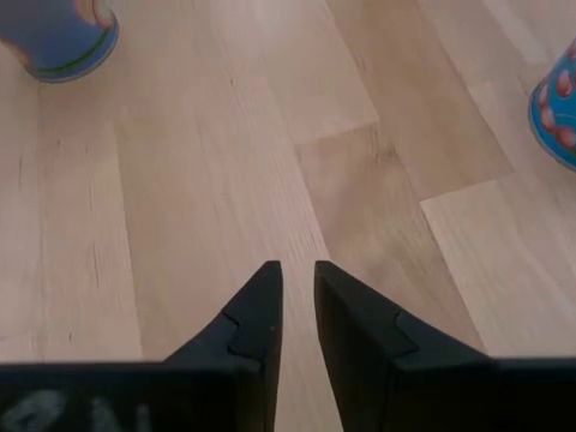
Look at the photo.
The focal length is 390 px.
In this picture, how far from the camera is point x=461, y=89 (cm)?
about 20.6 centimeters
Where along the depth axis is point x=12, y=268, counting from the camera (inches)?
about 7.5 inches
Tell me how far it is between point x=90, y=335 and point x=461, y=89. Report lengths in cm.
about 22.0 centimeters
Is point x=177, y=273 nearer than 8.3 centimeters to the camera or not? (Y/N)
N
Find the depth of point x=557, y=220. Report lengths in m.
about 0.176 meters
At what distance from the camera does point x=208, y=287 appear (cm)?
about 17.9 centimeters
